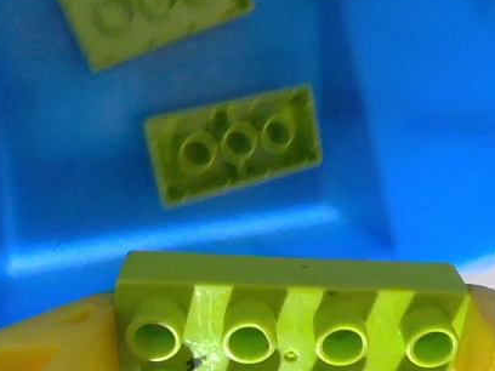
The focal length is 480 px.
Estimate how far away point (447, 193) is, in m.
0.149
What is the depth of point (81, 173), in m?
0.173
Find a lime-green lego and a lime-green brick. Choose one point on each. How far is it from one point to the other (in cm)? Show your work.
Lime-green lego: at (127, 5), depth ≈ 16.8 cm
Lime-green brick: at (214, 149), depth ≈ 17.3 cm
Difference in the image plane ≈ 5.9 cm
Depth difference = 17.3 − 16.8 = 0.5 cm
Total distance = √(difference in the image plane² + depth difference²) = √(5.9² + 0.5²) = 5.9 cm
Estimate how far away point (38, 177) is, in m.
0.167
